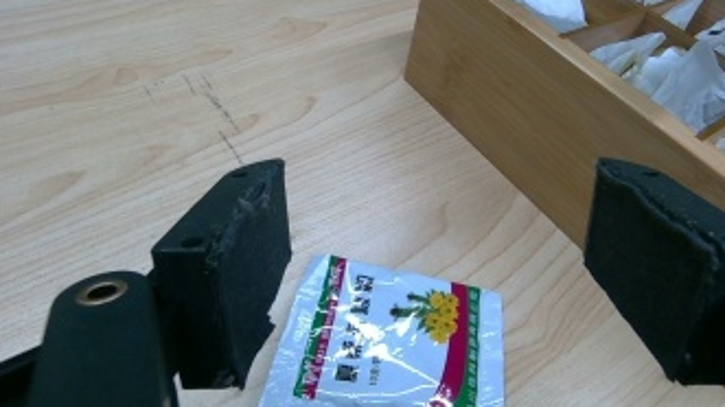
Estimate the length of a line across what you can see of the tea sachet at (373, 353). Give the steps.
True size ≈ 8.1 cm
Edge pixels: (283, 335), (502, 379)
Size in the image = √((502 − 283)² + (379 − 335)²) = 223 px
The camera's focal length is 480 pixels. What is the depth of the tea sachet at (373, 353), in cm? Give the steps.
Depth = focal length × true size ÷ size in the image = 480 × 8.1 ÷ 223 = 17.4 cm
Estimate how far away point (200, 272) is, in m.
0.070
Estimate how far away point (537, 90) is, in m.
0.210
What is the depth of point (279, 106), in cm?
25.2
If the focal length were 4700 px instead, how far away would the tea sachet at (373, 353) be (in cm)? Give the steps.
Depth = focal length × true size ÷ size in the image = 4700 × 8.1 ÷ 223 = 170.7 cm
